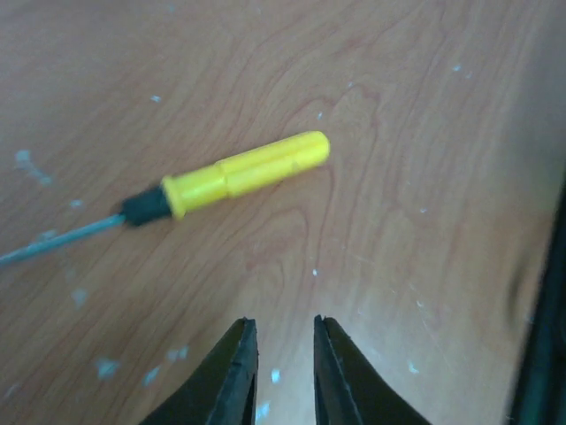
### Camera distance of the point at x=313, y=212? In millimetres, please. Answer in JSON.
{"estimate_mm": 173}

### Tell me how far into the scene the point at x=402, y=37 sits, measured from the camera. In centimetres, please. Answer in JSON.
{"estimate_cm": 22.6}

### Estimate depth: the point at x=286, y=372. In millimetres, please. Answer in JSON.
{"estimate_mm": 147}

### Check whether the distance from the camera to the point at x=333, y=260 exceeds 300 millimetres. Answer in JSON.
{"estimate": false}

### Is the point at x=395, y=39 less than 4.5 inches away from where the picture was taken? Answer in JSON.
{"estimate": false}

